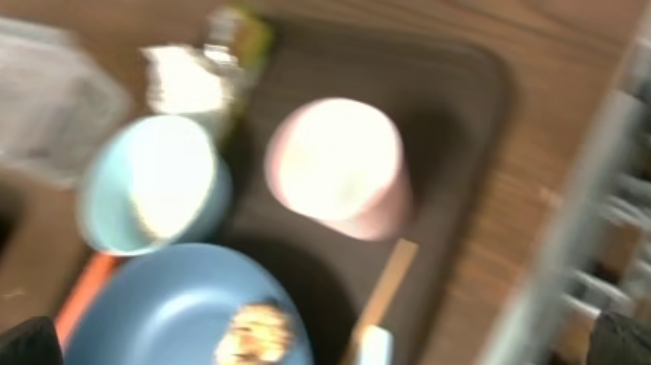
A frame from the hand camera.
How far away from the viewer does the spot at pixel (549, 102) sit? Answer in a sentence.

Relative to the camera, the spot at pixel (549, 102) sits at a depth of 0.360 meters.

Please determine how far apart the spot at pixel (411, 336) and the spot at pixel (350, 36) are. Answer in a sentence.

The distance separating the spot at pixel (411, 336) and the spot at pixel (350, 36) is roughly 0.260 meters.

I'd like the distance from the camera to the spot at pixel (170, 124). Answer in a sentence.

The range from the camera to the spot at pixel (170, 124) is 0.426 meters.

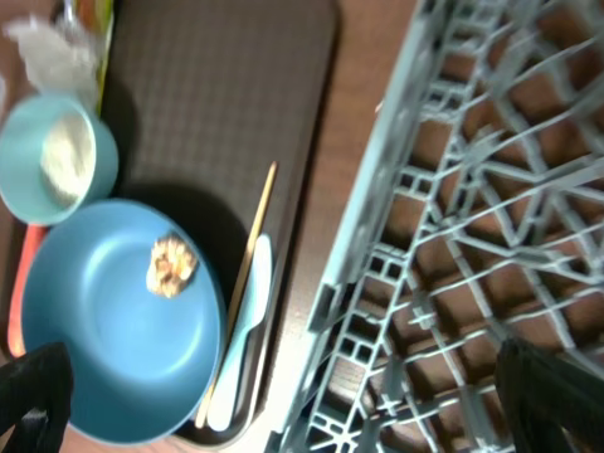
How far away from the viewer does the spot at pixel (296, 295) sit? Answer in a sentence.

Relative to the camera, the spot at pixel (296, 295) sits at a depth of 0.344 meters.

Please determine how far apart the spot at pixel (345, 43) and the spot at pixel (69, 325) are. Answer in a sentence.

The distance separating the spot at pixel (345, 43) and the spot at pixel (69, 325) is roughly 0.362 meters.

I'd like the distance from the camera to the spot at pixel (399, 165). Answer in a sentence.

The range from the camera to the spot at pixel (399, 165) is 0.299 meters.

